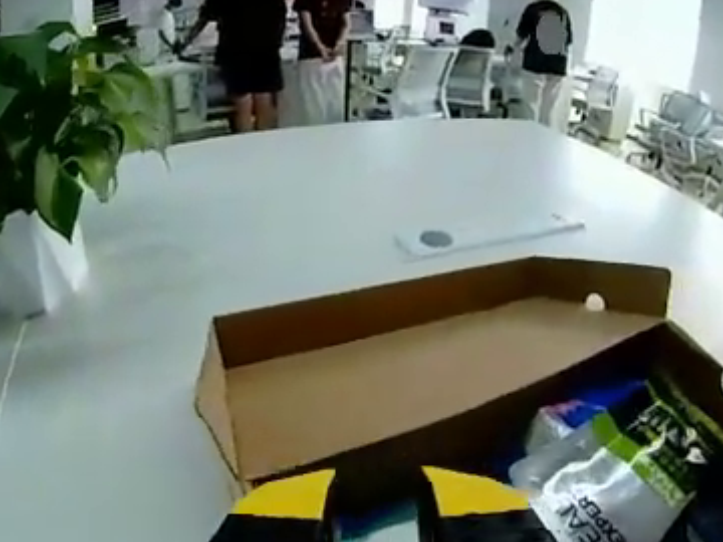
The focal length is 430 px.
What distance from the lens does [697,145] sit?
2.710m

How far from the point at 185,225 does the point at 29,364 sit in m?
0.285

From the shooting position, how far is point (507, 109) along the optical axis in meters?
3.665

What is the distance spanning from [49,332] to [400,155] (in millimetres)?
652

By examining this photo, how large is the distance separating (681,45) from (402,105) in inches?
152.19

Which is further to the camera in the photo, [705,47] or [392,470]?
[705,47]

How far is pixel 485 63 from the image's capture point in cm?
293.6

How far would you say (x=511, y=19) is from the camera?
5430 mm

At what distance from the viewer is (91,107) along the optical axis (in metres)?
0.345

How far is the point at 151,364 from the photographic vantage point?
1.075ft

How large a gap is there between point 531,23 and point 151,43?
13.858 ft

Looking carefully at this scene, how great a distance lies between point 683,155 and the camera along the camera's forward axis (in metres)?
2.741

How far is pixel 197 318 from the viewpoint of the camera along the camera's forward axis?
14.99 inches

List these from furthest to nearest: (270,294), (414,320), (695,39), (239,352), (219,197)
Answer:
(695,39) → (219,197) → (270,294) → (414,320) → (239,352)

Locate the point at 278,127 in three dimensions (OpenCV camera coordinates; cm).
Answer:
(-57.9, -99.0, 277.7)

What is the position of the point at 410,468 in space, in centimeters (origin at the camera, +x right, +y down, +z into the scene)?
(2.4, 10.1, 19.9)

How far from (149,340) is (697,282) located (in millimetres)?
664

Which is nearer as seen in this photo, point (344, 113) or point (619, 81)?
point (344, 113)

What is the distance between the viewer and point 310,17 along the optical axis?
7.754ft

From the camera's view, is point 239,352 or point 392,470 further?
point 239,352

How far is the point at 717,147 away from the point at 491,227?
6.984 feet

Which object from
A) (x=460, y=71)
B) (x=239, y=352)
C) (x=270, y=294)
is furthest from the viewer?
(x=460, y=71)

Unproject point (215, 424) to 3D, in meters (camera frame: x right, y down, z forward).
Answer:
(-0.064, 0.066, 0.168)
